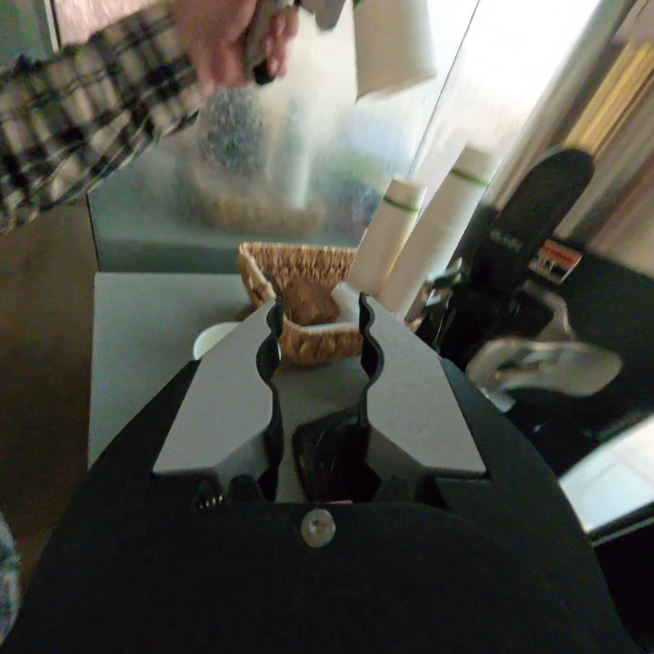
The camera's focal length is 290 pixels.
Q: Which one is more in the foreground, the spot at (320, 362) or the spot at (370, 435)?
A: The spot at (370, 435).
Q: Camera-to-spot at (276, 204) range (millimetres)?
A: 653 millimetres.
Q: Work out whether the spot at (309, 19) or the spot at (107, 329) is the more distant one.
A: The spot at (309, 19).
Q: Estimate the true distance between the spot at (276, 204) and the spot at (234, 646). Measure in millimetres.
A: 699 millimetres.
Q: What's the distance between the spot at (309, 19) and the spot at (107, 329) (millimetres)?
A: 591 millimetres.
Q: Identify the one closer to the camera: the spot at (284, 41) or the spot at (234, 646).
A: The spot at (234, 646).
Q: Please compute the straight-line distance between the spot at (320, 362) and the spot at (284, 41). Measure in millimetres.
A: 382 millimetres.
